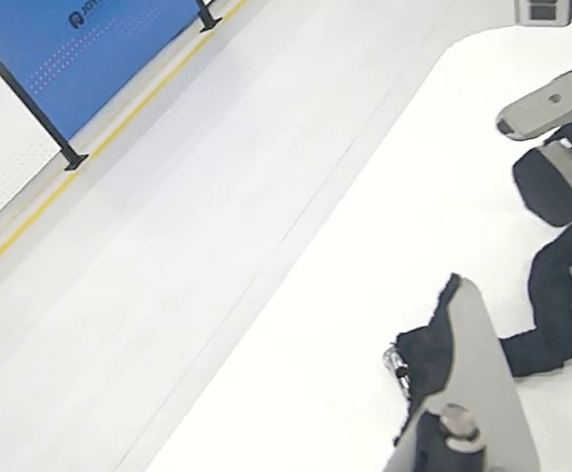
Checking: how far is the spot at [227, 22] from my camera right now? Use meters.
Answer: 3.52 m
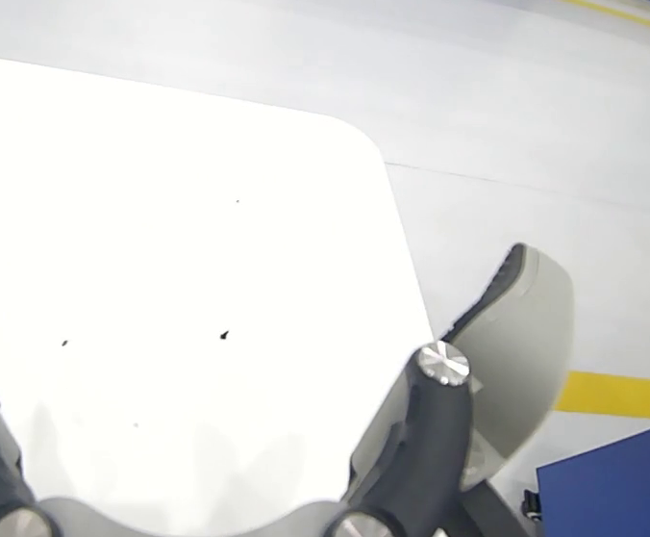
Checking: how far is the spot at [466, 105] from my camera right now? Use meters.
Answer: 1.80 m
